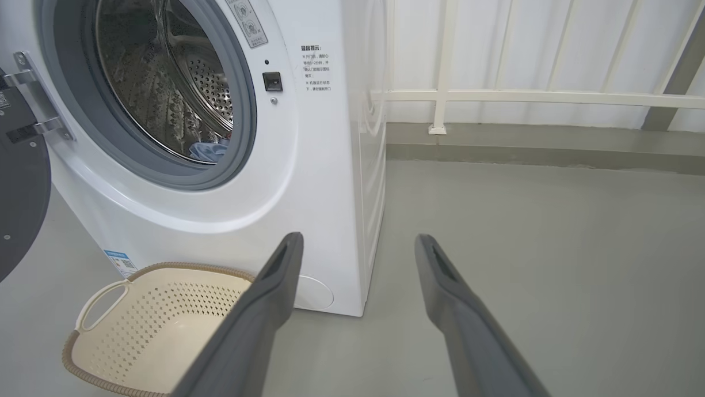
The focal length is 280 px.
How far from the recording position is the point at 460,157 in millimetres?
1081

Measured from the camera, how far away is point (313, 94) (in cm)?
31.7

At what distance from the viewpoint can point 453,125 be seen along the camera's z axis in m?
1.170

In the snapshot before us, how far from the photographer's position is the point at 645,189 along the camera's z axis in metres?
0.856

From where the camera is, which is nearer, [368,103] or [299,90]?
[299,90]

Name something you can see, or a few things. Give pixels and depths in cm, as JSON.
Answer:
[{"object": "white washing machine", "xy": [321, 178], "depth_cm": 37.7}, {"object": "white railing", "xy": [529, 94], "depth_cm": 97.8}, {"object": "cream basket", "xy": [144, 328], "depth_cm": 52.8}]

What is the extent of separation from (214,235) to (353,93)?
341 millimetres

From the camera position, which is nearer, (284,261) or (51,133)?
(284,261)

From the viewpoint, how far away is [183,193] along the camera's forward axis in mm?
470

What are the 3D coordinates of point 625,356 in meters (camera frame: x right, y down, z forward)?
(0.456, 0.265, 0.451)

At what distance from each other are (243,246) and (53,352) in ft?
1.551

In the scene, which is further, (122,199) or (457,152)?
(457,152)

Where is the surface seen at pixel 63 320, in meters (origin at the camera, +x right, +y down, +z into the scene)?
(-0.646, 0.273, 0.591)

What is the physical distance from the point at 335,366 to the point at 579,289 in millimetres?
515

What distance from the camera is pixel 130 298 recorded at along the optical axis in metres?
0.509

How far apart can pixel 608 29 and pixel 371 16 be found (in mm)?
944

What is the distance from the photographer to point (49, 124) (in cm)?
40.6

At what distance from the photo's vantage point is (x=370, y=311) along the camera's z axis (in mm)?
567
